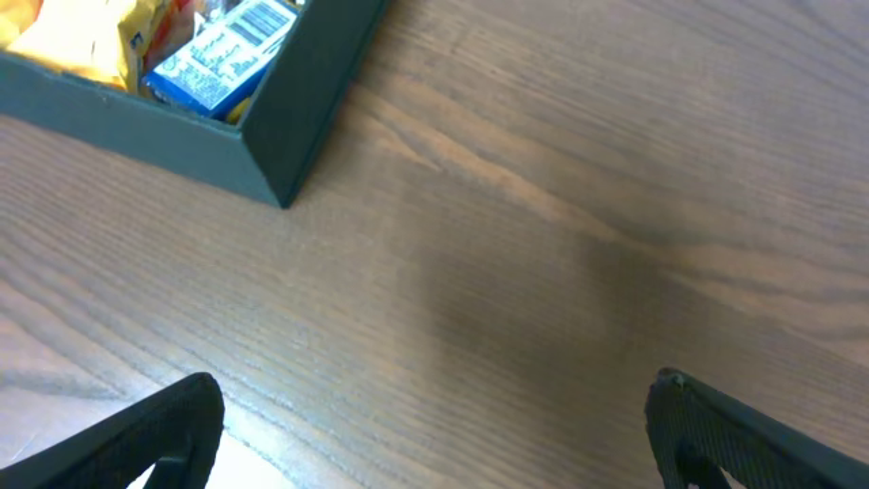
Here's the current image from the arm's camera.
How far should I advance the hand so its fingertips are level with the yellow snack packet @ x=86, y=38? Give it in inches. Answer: 5.3
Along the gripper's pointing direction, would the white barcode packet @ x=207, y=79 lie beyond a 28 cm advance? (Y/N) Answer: N
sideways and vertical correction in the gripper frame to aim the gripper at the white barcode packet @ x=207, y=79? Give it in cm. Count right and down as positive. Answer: -10.0, -5.6
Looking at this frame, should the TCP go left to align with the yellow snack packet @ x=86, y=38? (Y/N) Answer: Y
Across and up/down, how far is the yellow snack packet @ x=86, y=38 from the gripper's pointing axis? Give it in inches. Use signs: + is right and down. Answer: -5.9, -2.9
